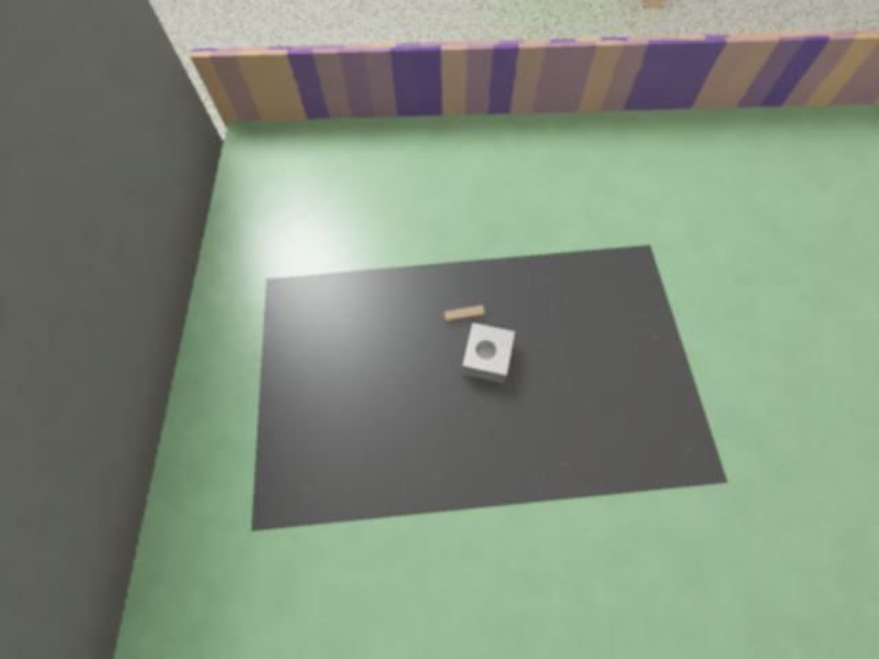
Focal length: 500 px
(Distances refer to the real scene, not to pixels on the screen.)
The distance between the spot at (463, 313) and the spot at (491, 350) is 7.6 centimeters.
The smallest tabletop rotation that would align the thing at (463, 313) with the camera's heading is 81°.
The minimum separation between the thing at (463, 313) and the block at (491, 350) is 2.7 centimeters.
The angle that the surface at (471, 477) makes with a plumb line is 90°.
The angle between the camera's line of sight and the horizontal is 65°.
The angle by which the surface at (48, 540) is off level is 90°.
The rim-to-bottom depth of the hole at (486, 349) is 2.6 centimeters.
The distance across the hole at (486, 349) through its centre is 3.1 centimeters.
